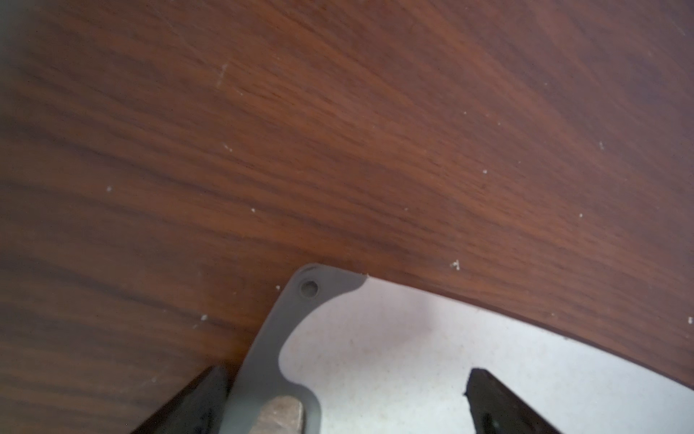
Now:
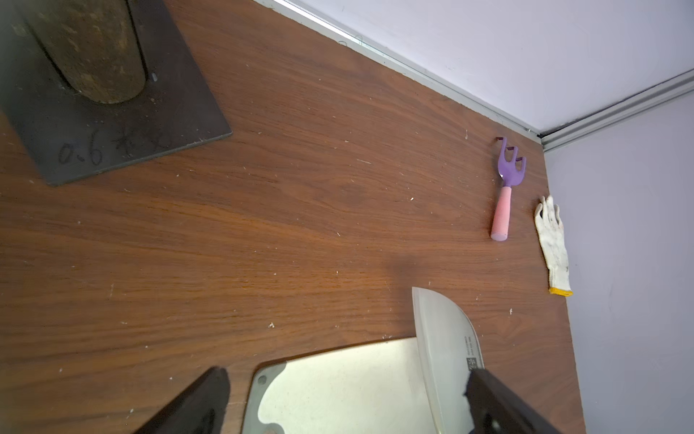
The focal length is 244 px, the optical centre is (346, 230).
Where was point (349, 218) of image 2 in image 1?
[625, 125]
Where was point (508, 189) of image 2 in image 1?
out of view
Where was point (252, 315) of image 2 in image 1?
[432, 232]
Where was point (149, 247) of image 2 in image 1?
[297, 18]
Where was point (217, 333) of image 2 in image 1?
[370, 239]
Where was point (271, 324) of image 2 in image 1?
[457, 264]
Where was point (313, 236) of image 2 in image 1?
[562, 130]
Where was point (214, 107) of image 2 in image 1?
out of view
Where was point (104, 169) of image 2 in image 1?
out of view
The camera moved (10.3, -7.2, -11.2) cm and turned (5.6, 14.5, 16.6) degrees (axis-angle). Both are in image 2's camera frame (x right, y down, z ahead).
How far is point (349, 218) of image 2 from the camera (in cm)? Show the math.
Match in image 1: (625, 125)
Lens distortion: small
Without the rotation = (625, 125) rotated by (-5.6, -14.5, -16.6) degrees = (479, 119)
Disparity in x = 479 - 349 = 130 px
Pixels from centre = 479 - 346 = 133 px
Depth = (focal length * move right - pixels from centre * move ahead) / disparity = (244 * 10.3 - 133 * (-11.2)) / 130 = (2513.2 - (-1489.6)) / 130 = 4002.8 / 130 = 30.8 cm
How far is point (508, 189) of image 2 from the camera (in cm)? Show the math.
Match in image 1: out of view, so can't triangulate
Depth by eye: about 45.5 cm
